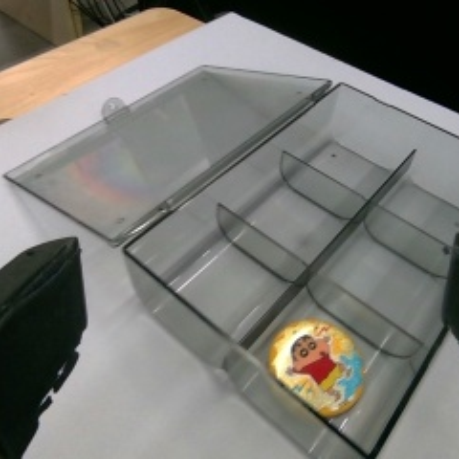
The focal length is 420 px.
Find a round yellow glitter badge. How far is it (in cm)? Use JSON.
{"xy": [316, 362], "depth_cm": 18.6}
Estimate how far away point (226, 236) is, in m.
0.232
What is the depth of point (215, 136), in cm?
28.9
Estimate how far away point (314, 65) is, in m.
0.357
